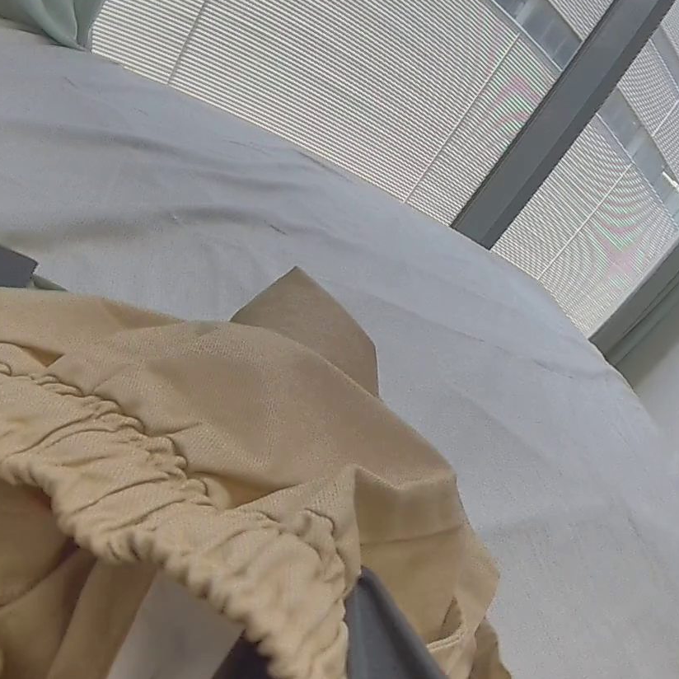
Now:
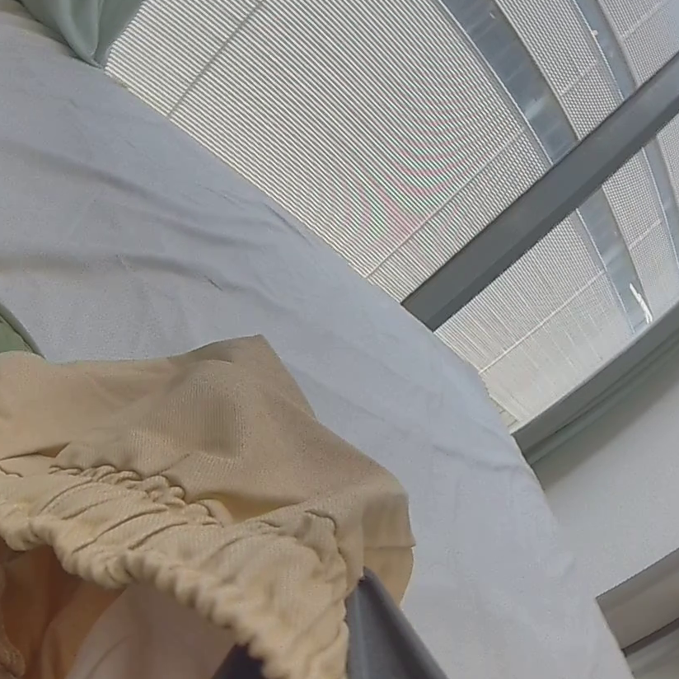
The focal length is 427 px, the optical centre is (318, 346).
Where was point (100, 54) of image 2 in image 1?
[82, 37]
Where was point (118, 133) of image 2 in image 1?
[126, 102]
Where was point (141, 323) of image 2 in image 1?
[215, 278]
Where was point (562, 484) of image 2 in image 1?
[647, 384]
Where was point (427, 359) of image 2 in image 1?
[496, 278]
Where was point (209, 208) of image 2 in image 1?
[243, 157]
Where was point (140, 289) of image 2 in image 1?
[202, 243]
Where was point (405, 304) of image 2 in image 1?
[455, 228]
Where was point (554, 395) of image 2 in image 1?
[620, 294]
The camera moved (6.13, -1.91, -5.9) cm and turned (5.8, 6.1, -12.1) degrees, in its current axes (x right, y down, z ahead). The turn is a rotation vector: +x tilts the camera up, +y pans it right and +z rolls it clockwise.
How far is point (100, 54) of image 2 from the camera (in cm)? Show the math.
Match in image 1: (82, 37)
Lens distortion: too large to triangulate
Estimated depth ≈ 80.1 cm
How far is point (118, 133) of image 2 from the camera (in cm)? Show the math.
Match in image 1: (126, 102)
Lens distortion: too large to triangulate
Estimated depth ≈ 63.8 cm
